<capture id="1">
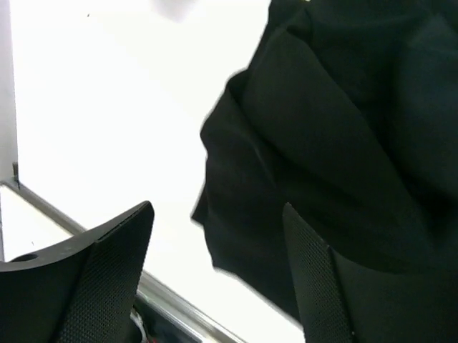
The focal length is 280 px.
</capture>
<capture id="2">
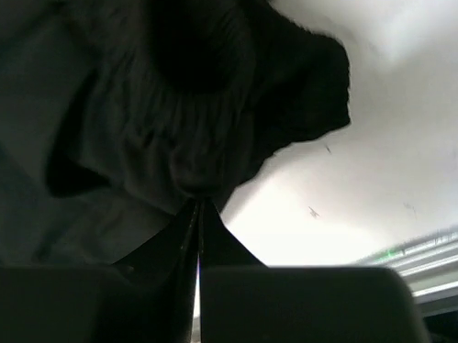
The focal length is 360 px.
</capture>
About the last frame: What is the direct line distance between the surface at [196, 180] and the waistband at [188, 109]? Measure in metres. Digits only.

0.032

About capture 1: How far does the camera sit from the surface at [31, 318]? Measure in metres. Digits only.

0.061

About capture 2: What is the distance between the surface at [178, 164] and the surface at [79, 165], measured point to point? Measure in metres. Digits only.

0.074

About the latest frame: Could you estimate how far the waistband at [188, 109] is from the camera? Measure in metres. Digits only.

0.148

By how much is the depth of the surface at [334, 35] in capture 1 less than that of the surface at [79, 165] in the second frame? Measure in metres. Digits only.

0.031

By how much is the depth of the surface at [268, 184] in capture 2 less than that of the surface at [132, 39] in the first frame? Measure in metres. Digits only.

0.035

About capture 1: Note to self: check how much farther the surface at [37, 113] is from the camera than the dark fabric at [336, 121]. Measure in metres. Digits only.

0.185

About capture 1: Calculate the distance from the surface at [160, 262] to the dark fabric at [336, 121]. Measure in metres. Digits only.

0.266

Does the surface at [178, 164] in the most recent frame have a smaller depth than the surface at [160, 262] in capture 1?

Yes.

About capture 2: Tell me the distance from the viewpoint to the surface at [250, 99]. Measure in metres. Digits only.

0.150

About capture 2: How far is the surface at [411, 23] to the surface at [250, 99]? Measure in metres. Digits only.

0.077

